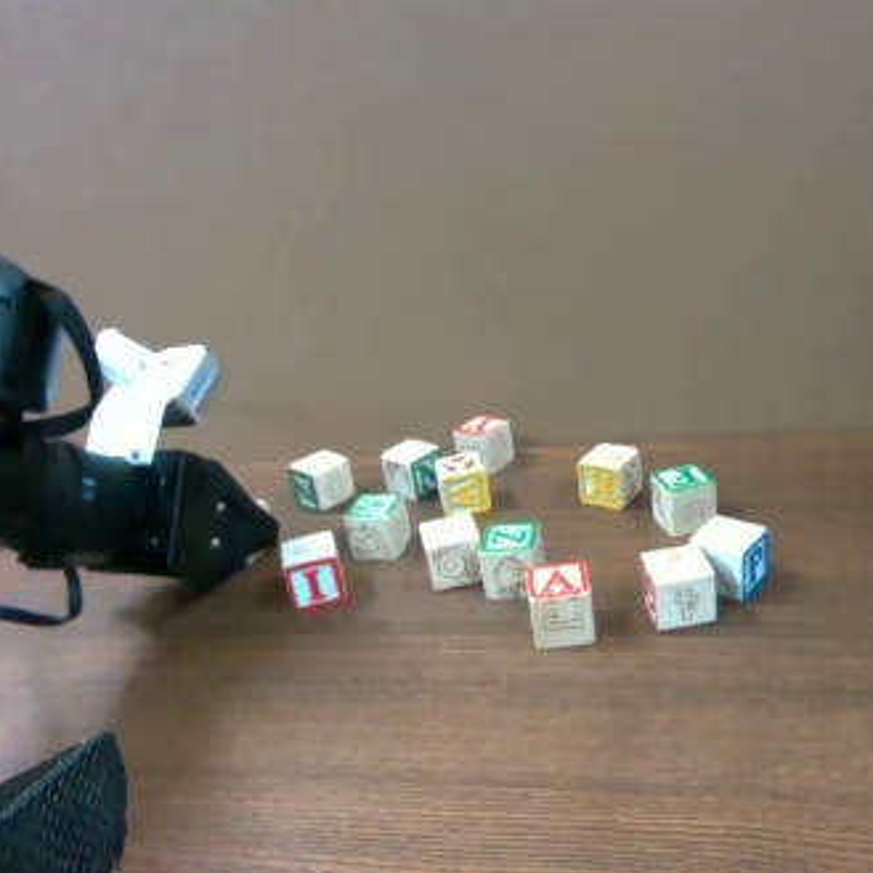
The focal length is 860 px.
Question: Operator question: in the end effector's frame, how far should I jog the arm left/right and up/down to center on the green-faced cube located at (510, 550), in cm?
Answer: Move the gripper 1.8 centimeters left and 15.5 centimeters down.

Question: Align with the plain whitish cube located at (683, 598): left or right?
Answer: That's right.

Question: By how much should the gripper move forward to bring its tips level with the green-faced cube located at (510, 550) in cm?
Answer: Approximately 32.6 centimeters.

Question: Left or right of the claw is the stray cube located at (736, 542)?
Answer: I'd say right.

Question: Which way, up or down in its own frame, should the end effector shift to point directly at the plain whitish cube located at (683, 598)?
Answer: You'd move down.

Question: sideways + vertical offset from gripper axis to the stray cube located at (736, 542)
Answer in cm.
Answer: The sideways and vertical offset from the gripper's axis to the stray cube located at (736, 542) is 9.7 centimeters right and 14.2 centimeters down.

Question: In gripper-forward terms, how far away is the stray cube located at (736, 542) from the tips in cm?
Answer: About 31.1 centimeters along the axis.

